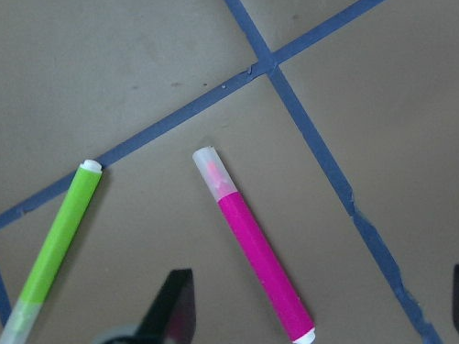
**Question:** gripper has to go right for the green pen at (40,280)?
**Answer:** No.

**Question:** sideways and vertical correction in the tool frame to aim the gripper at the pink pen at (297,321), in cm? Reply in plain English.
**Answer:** You'd move 0.8 cm left and 6.5 cm down.

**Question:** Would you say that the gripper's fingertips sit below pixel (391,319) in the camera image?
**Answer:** No.

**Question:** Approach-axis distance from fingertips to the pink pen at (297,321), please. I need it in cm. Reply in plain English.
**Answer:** Roughly 7.9 cm ahead of the tips.

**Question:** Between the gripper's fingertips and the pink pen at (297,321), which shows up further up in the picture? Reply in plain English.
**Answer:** In the picture, the gripper's fingertips appear further up.

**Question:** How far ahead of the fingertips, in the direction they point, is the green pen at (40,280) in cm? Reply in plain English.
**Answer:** The green pen at (40,280) is 11.1 cm ahead.

